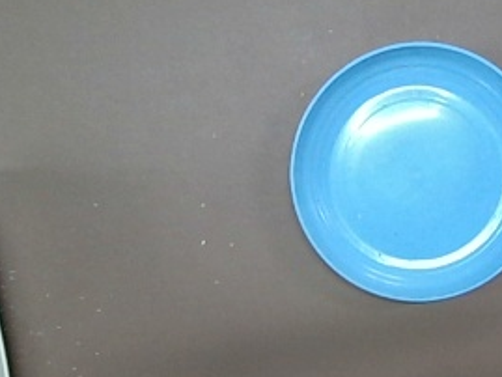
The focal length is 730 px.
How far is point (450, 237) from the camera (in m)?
0.576
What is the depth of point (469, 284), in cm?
57.1
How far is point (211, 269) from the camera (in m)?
0.585
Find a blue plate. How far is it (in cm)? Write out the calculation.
Location: (418, 170)
Edges: (419, 43), (419, 301)
Size in pixels = 301 - 43 = 258 px
Actual size ~ 19.8 cm
Distance from the camera = focal length * actual size / size in pixels = 730 * 19.8 / 258 = 56.0 cm
